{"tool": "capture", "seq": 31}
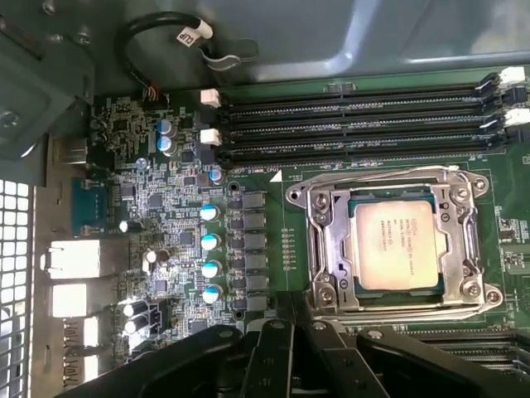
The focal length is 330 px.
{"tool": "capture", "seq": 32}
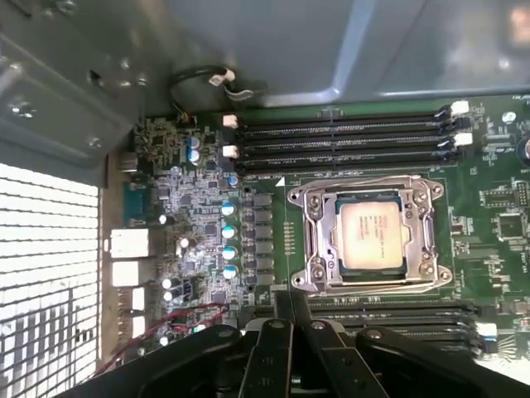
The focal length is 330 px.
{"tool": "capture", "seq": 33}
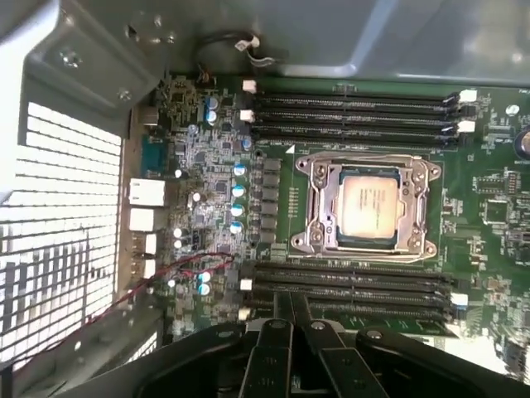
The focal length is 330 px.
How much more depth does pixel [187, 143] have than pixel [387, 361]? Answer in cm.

13.8 cm

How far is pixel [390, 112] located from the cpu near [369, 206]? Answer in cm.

6.9 cm

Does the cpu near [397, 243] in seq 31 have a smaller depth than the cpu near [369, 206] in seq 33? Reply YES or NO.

YES

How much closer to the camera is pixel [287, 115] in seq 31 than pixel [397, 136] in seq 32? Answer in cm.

4.4 cm

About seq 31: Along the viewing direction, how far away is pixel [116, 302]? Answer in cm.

16.7 cm

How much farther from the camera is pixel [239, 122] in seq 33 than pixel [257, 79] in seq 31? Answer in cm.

5.6 cm

